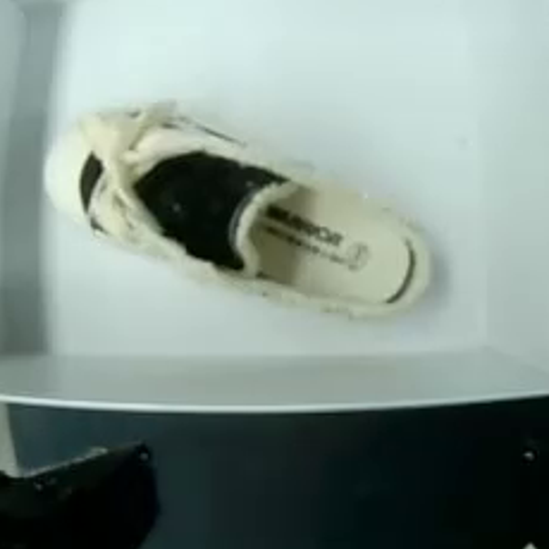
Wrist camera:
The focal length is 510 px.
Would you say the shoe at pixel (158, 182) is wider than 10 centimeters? no
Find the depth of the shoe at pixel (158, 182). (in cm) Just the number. 28.2
